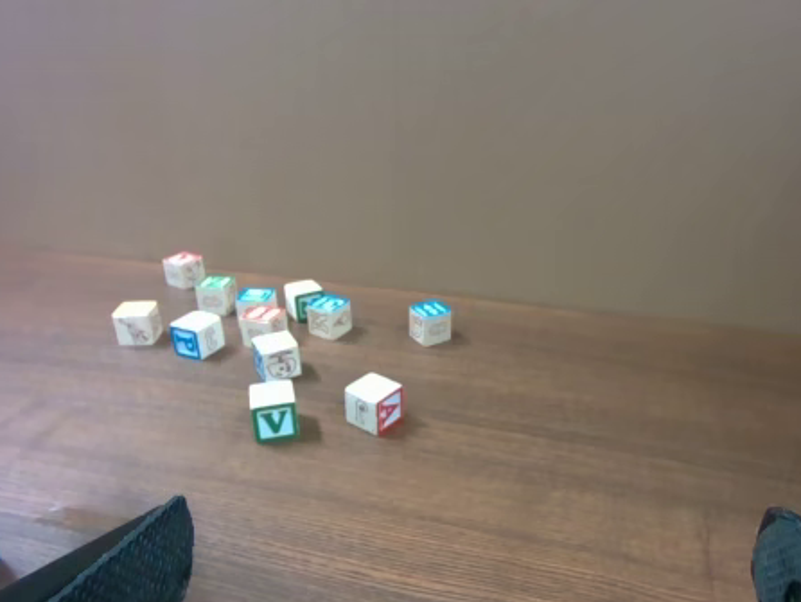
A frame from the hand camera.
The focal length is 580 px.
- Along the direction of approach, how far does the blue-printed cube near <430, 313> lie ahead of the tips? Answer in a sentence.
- Along the tool axis, the blue-printed cube near <430, 313> sits beyond the tool tip by 0.408 m.
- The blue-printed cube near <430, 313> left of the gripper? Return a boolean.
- true
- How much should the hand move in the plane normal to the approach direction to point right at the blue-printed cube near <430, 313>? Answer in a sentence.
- The alignment correction needed for the blue-printed cube near <430, 313> in the gripper's own frame is 0.042 m left and 0.140 m down.
